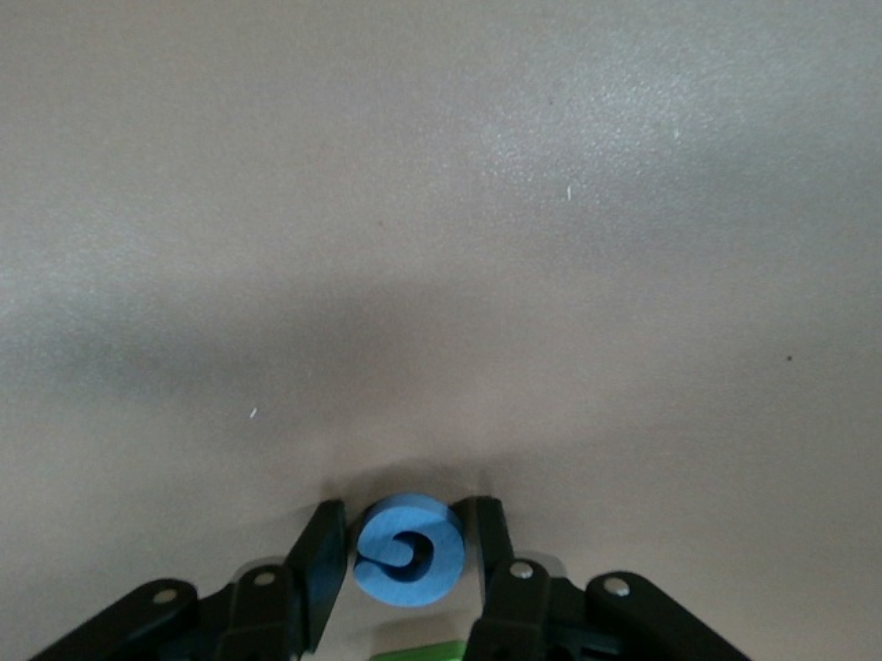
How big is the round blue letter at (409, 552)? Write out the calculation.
Actual size: about 3.3 cm
Edges: (409, 493), (409, 606)
Apparent size = 606 - 493 = 113 px
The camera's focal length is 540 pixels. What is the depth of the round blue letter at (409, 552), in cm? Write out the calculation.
Distance = focal length * actual size / apparent size = 540 * 3.3 / 113 = 15.8 cm
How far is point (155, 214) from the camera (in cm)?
14.0
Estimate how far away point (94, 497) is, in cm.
15.2
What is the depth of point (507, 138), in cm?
14.1
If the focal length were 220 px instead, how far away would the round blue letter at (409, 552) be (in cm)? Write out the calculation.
Distance = focal length * actual size / apparent size = 220 * 3.3 / 113 = 6.4 cm
